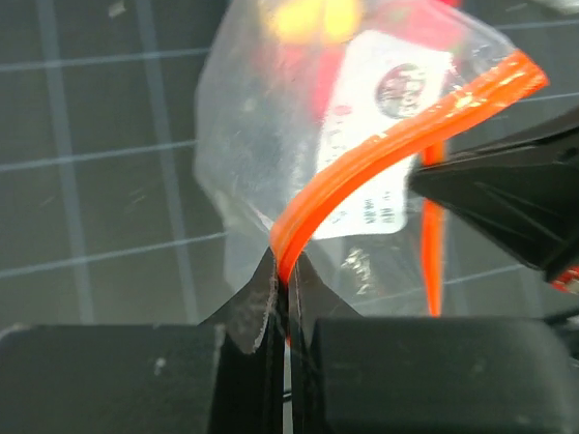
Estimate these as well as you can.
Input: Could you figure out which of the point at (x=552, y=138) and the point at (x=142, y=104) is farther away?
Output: The point at (x=142, y=104).
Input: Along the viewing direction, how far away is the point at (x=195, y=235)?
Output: 45.1 cm.
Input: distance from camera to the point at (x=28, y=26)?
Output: 44.0 cm.
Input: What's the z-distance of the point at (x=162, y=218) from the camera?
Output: 44.6 cm.
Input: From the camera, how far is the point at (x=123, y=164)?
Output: 44.4 cm.
